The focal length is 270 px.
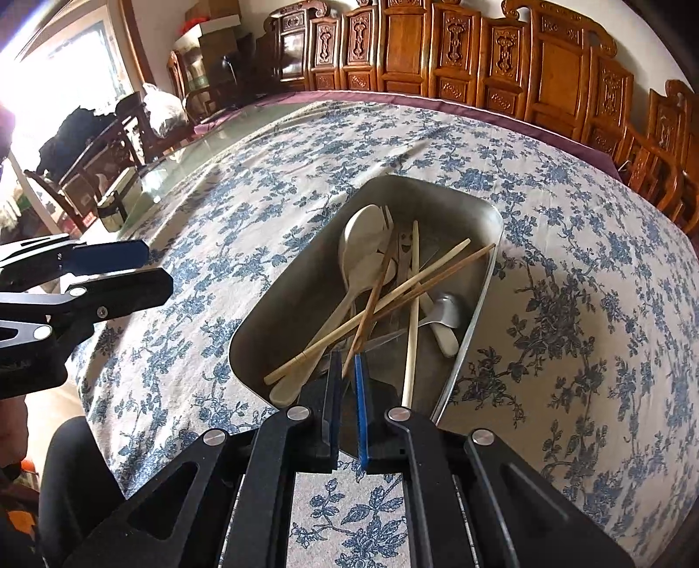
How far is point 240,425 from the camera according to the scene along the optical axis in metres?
0.17

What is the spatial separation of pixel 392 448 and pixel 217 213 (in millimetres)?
357

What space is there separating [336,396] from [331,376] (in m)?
0.01

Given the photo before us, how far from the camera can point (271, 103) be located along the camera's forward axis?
3.714ft

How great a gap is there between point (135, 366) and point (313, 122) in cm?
55.4

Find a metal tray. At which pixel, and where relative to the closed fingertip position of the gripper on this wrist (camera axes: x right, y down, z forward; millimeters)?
(463,197), offset (97, -119, 73)

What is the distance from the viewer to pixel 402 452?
2.69 inches

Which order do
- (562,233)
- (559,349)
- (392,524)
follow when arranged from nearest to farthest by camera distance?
(392,524) → (559,349) → (562,233)

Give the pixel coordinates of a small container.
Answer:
(116, 206)

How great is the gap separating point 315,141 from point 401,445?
48.0 centimetres

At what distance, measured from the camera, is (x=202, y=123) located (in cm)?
112.9

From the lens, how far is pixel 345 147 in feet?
1.28

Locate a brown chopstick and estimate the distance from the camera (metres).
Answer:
(374,297), 0.173 metres

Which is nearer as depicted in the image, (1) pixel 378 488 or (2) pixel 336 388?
(2) pixel 336 388

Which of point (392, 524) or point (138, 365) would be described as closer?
point (392, 524)

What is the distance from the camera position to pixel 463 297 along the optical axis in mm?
204

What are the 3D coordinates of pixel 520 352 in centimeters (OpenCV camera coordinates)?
(13.2, 4.4, 17.3)

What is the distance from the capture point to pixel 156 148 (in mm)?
1089

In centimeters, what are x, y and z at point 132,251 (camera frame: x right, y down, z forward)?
(-13.2, -2.7, 12.4)

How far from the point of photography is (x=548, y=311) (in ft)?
0.61

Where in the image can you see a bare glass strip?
[227,131]
